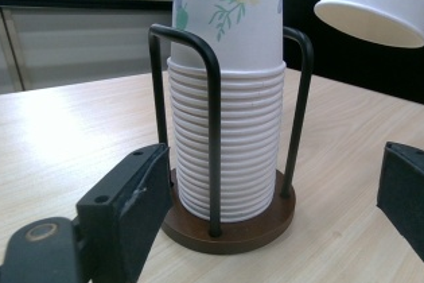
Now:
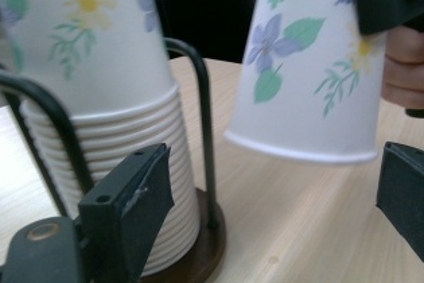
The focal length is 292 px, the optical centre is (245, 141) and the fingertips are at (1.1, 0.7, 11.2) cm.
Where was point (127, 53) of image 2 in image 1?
[262, 26]
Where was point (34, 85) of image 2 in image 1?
[198, 38]
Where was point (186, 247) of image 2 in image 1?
[263, 206]
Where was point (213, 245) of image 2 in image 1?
[285, 211]
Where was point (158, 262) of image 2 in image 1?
[241, 212]
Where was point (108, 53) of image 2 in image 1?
[251, 24]
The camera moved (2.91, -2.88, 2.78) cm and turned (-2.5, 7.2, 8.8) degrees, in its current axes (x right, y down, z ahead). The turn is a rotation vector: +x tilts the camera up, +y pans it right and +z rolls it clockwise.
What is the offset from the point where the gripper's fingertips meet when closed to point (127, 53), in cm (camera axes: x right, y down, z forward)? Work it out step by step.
Match in image 1: (262, 26)
Lens distortion: small
Without the rotation = (262, 26) rotated by (2.5, -7.2, -8.8) degrees = (206, 12)
Parallax in x = 206 − 127 = 79 px
Pixels from centre = 206 − 245 = -39 px
Depth = (focal length × move right − pixels from centre × move ahead) / parallax = (292 × 2.91 − (-39) × 2.78) / 79 = (849.72 − (-108.42)) / 79 = 958.14 / 79 = 12.1 cm
Right of the camera = (x − centre x) × depth / focal length = (127 − 245) × 12.1 / 292 = -4.9 cm
Down from the camera = (y − centre y) × depth / focal length = (53 − 141) × 12.1 / 292 = -3.6 cm
Offset = (right, down, depth) − fingertips = (-4.9, -3.6, 12.1) − (1.1, 0.7, 11.2) = (-6.0, -4.3, 0.9) cm
Between the fingers? no
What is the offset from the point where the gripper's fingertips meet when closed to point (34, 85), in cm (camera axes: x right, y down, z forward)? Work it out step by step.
Match in image 1: (198, 38)
Lens distortion: small
Without the rotation = (198, 38) rotated by (2.5, -7.2, -8.8) degrees = (141, 32)
Parallax in x = 141 − 34 = 107 px
Pixels from centre = 141 − 245 = -104 px
Depth = (focal length × move right − pixels from centre × move ahead) / parallax = (292 × 2.91 − (-104) × 2.78) / 107 = (849.72 − (-289.12)) / 107 = 1138.84 / 107 = 10.6 cm
Right of the camera = (x − centre x) × depth / focal length = (34 − 245) × 10.6 / 292 = -7.7 cm
Down from the camera = (y − centre y) × depth / focal length = (85 − 141) × 10.6 / 292 = -2.0 cm
Offset = (right, down, depth) − fingertips = (-7.7, -2.0, 10.6) − (1.1, 0.7, 11.2) = (-8.8, -2.7, -0.6) cm
Between the fingers? no
